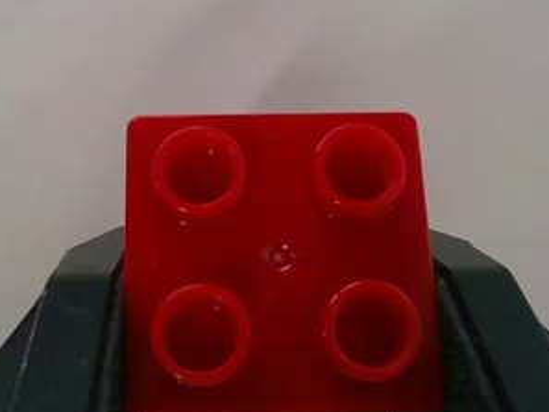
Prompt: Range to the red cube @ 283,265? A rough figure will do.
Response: The z-distance from the camera to the red cube @ 283,265 is 3 inches.

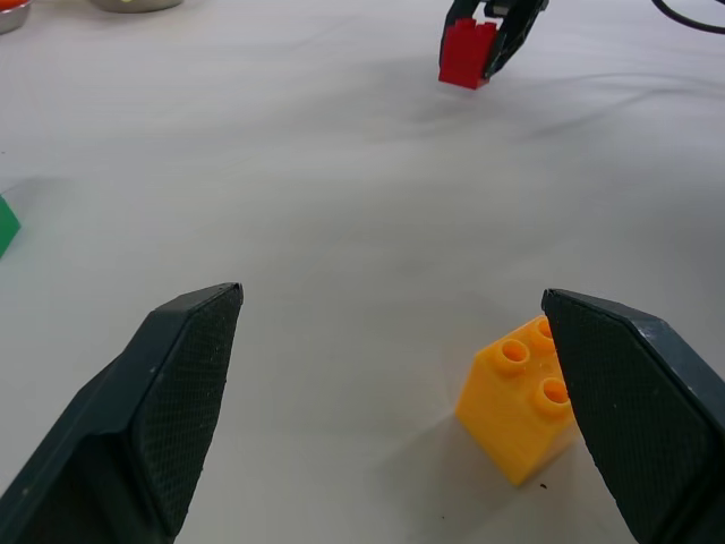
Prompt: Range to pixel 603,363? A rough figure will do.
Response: The z-distance from the camera to pixel 603,363 is 3 inches.

